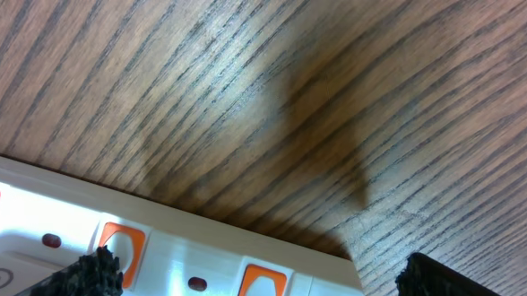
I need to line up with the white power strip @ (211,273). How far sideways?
Left 1.9 cm.
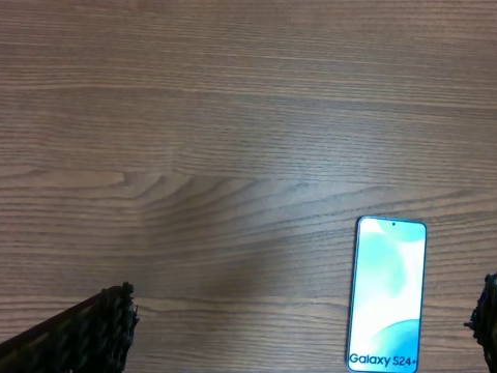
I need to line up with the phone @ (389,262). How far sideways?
Right 9.9 cm.
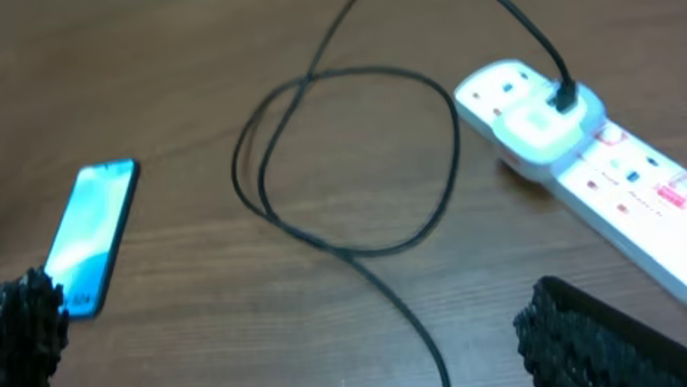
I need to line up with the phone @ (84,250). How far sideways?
Left 20.3 cm.
